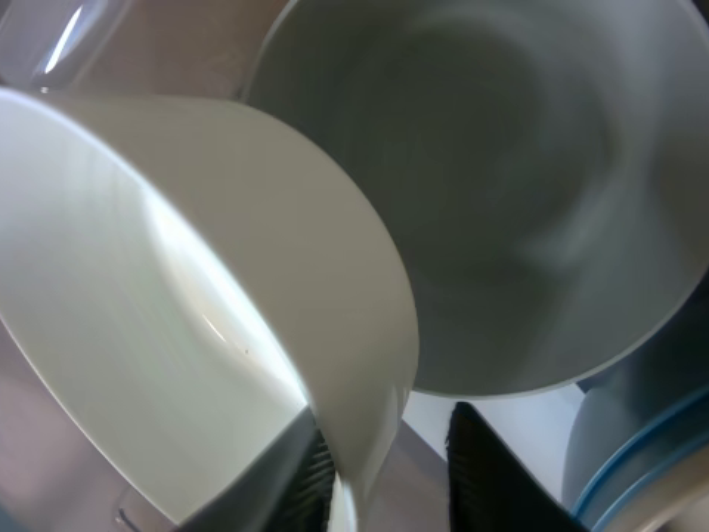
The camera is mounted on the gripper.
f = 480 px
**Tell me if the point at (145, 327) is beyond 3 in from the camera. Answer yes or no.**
Yes.

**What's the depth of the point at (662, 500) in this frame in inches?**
3.8 in.

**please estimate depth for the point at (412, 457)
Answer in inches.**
9.0 in.

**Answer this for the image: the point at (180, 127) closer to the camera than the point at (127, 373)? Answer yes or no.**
Yes.

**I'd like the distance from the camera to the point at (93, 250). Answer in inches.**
5.7 in.

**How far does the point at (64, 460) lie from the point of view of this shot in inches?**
11.8 in.

